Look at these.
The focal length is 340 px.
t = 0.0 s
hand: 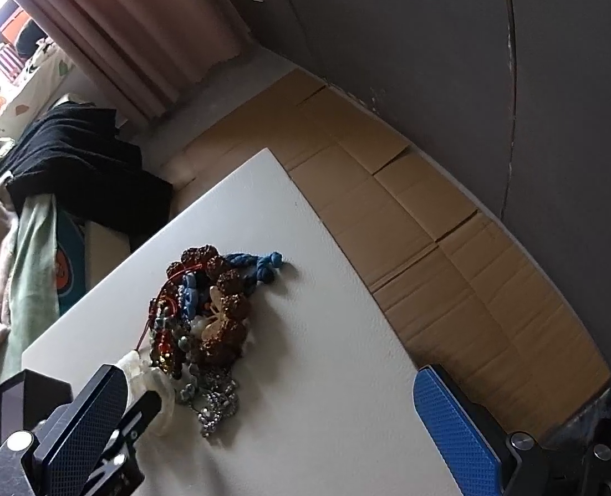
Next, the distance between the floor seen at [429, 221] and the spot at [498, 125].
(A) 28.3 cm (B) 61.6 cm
(A)
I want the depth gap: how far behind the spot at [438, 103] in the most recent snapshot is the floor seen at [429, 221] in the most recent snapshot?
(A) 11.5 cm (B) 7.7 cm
(A)
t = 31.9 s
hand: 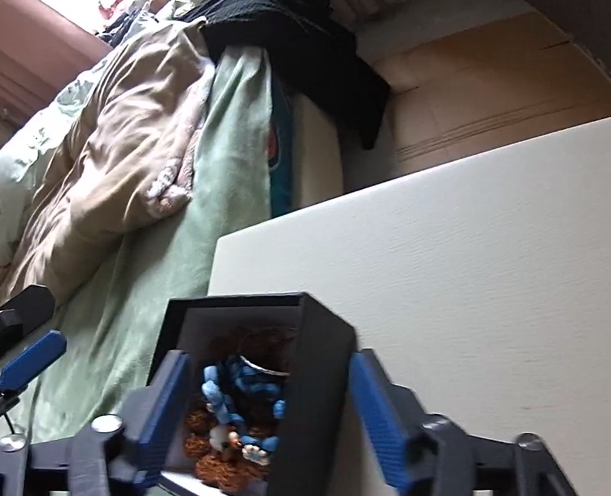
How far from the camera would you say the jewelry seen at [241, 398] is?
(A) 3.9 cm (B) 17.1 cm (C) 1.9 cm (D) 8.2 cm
(B)
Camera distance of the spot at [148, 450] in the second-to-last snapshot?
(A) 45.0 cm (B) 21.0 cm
(B)
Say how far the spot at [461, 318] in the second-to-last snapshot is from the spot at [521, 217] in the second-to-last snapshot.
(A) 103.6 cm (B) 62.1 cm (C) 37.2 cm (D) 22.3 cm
(D)
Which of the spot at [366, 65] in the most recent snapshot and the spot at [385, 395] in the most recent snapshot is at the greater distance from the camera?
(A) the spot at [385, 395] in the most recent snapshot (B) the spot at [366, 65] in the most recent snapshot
(B)
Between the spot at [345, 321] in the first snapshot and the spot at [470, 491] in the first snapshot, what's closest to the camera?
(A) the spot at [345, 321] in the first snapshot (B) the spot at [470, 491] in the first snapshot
(B)
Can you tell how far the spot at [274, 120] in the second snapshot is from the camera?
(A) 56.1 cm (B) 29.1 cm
(A)
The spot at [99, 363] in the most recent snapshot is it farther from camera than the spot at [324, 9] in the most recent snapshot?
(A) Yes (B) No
(B)
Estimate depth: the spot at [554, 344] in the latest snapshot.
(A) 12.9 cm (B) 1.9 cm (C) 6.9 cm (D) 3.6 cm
(A)
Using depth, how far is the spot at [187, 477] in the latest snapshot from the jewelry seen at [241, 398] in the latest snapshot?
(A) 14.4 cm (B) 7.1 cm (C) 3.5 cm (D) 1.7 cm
(B)
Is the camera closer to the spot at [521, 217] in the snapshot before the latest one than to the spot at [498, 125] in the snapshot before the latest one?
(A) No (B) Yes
(A)
